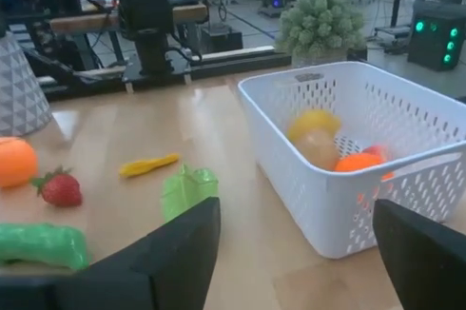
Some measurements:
<question>Is the strawberry at a distance of less than 10 cm from the tips of the gripper fingers?</question>
<answer>Nope</answer>
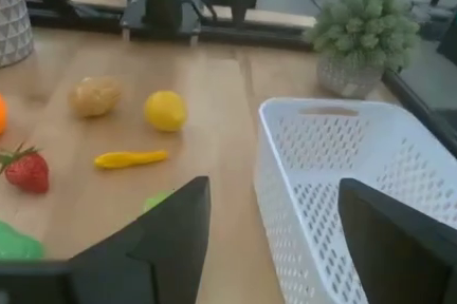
<question>Is the lemon at (165, 112) at a distance of less than 14 cm from the tips of the gripper fingers?</question>
<answer>Nope</answer>
